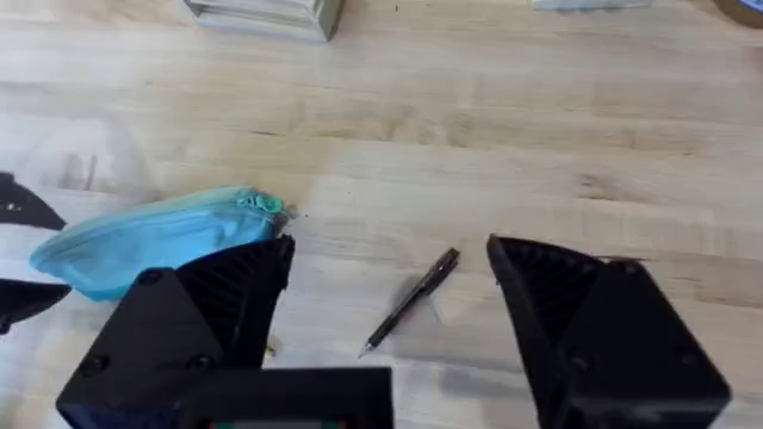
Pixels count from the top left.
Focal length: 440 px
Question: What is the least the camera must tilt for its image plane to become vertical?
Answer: 75°

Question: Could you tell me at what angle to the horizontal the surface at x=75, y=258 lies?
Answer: 55°

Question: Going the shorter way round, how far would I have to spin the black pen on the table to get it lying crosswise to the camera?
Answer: 47°

